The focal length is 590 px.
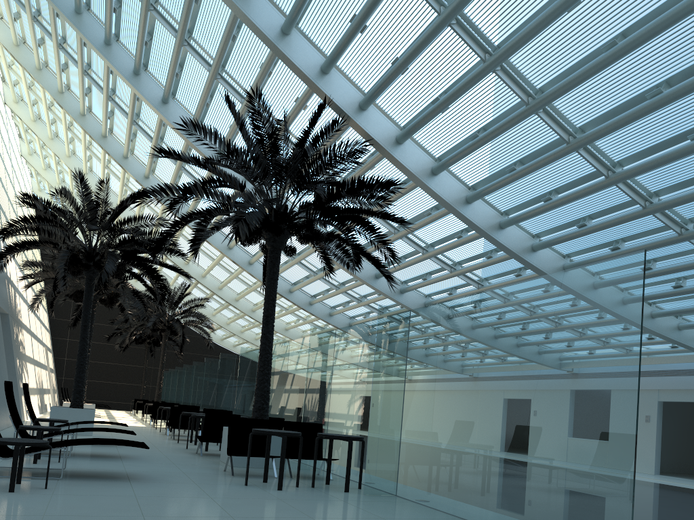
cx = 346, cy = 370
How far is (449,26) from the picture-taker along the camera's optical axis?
883 centimetres

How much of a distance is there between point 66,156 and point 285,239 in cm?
1984

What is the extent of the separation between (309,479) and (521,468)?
4.19 metres

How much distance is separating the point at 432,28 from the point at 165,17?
721cm

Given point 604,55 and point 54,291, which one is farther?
point 54,291

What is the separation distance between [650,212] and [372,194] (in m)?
4.96

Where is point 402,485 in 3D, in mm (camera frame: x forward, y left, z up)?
(8131, -769, -1588)

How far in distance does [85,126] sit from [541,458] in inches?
823

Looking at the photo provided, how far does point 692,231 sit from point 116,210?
12750 millimetres

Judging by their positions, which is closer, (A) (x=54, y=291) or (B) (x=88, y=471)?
(B) (x=88, y=471)

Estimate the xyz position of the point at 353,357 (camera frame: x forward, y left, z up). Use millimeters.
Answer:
(10185, -111, 219)

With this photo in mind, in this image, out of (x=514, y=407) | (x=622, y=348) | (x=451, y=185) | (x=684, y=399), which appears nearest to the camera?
(x=622, y=348)

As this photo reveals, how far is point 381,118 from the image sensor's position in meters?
11.6

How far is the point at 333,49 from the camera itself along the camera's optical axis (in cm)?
1053

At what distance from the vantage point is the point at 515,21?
3450 cm

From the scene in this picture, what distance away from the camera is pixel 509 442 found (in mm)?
6171

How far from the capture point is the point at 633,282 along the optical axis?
16.2ft

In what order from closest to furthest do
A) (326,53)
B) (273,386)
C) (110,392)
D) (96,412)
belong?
(326,53), (273,386), (96,412), (110,392)

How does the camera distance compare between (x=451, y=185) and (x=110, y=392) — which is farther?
(x=110, y=392)

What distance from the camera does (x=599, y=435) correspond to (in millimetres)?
5089

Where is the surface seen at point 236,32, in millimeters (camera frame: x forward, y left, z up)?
(12090, 2253, 6916)

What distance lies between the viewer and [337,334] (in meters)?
11.0

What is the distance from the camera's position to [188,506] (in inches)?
242
